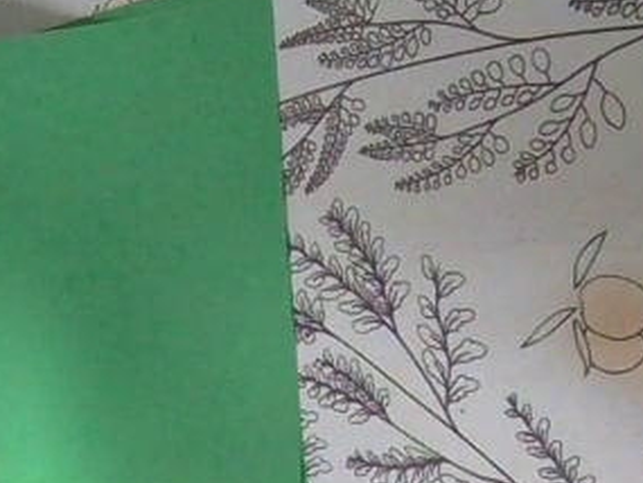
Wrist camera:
Prompt: The spot at (x=513, y=443) is how far from the camera? Use meters.
Response: 0.131 m

Prompt: how far away is the spot at (x=418, y=86) from the camera in this shot
Use meters.
Response: 0.133 m

Prompt: Depth reading at the spot at (x=62, y=479)? Use meters.
Response: 0.186 m

Prompt: Give me the depth of the spot at (x=3, y=21). Use meters.
Response: 0.180 m

